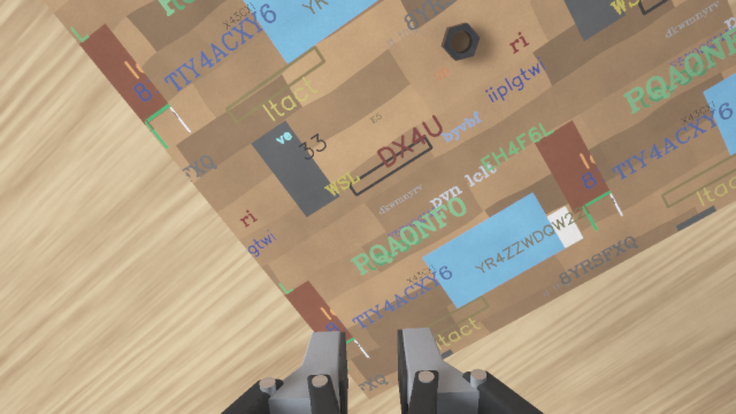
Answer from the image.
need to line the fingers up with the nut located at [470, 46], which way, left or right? Should be right.
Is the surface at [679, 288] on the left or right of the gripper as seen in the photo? Looks like right.
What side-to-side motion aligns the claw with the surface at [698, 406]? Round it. From here, 22cm right.
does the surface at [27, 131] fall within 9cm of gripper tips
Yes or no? no
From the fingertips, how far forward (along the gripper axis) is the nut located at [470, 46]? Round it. Around 13cm forward.
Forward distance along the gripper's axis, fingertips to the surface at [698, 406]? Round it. That'd be 12cm.
